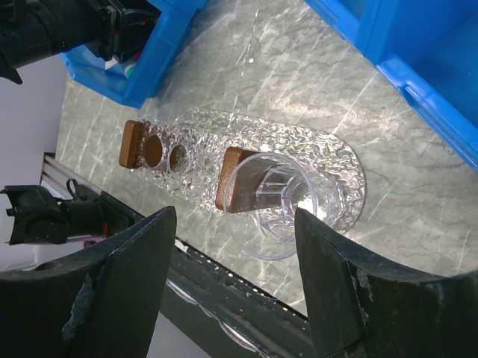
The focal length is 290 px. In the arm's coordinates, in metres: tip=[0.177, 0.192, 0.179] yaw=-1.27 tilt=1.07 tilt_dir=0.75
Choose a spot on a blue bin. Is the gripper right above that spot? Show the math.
Blue bin: at (131, 91)
Where the gripper would land: (348, 202)
Gap right in the picture ≈ -0.297 m
Gap up in the picture ≈ 0.155 m
Picture right, in the arm's axes = (cos(yaw), sin(yaw)) = (cos(-1.27), sin(-1.27)) = (0.296, -0.955)
Picture up, in the arm's axes = (-sin(yaw), cos(yaw)) = (0.955, 0.296)
Move = gap right × picture right + gap up × picture up = -0.297 × (0.296, -0.955) + 0.155 × (0.955, 0.296) = (0.060, 0.330) m
New position = tip + move = (0.177, 0.192) + (0.060, 0.330) = (0.237, 0.522) m
Length of the move = √(0.060² + 0.330²) = 0.335 m
Lined up (within 0.02 m)? 0.335 ≥ 0.02, so no
